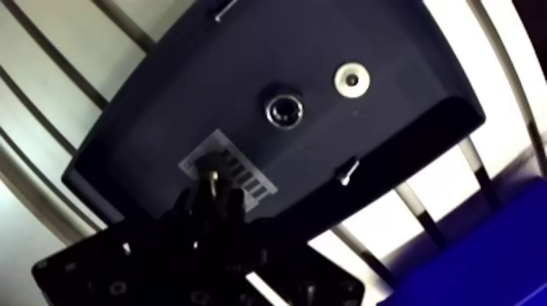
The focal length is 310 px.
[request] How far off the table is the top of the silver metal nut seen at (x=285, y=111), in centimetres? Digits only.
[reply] 1.7
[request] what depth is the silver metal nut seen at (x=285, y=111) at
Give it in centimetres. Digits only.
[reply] 15.3
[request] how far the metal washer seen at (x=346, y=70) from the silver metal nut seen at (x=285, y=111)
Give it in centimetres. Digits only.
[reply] 3.7
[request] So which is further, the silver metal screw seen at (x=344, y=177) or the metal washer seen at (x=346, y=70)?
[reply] silver metal screw
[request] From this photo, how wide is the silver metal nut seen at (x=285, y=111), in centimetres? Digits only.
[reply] 1.7
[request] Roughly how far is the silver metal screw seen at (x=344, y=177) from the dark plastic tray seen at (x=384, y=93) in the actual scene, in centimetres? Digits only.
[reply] 5.0
